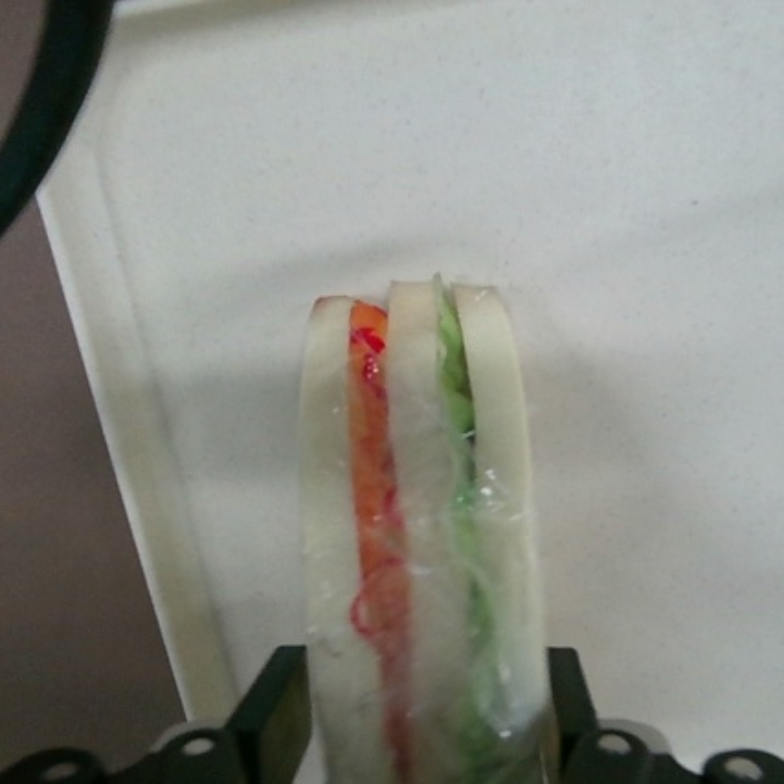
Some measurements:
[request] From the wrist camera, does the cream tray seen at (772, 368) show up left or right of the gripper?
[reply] Hmm, right.
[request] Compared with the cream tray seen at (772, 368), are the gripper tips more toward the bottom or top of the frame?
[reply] The gripper tips are nearer the bottom of the frame than the cream tray seen at (772, 368).
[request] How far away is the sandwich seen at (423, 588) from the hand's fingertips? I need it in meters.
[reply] 0.039m away.
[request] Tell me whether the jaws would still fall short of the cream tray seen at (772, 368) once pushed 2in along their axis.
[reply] No.
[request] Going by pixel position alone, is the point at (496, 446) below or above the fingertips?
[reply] In the image, the point at (496, 446) is above the fingertips.
